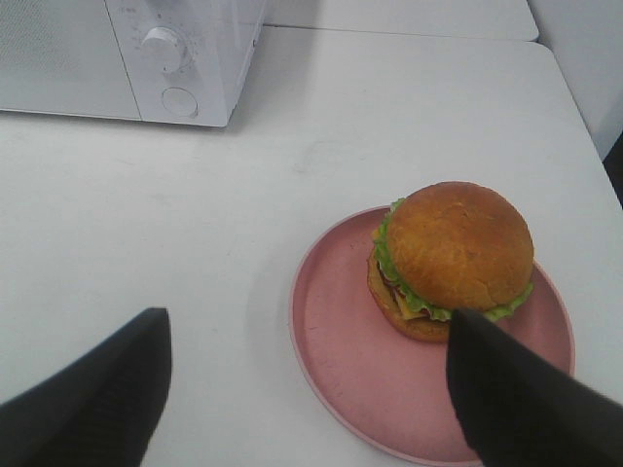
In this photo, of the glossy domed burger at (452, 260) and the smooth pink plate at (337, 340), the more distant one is the smooth pink plate.
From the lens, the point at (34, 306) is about 39.2 cm away.
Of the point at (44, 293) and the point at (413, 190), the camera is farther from the point at (413, 190).
